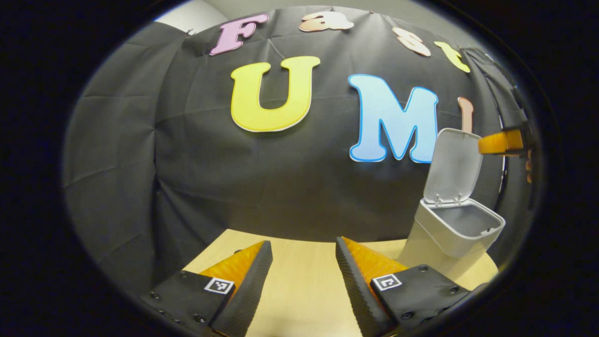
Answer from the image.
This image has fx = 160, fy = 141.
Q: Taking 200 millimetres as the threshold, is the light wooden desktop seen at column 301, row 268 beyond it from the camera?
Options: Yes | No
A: Yes
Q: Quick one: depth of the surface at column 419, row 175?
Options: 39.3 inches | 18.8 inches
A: 18.8 inches
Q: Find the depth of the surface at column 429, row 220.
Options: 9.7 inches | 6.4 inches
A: 9.7 inches
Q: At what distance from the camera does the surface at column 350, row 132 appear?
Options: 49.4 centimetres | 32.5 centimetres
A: 49.4 centimetres
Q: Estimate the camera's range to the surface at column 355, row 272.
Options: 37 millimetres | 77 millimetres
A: 77 millimetres
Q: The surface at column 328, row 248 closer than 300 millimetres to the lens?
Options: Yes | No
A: No
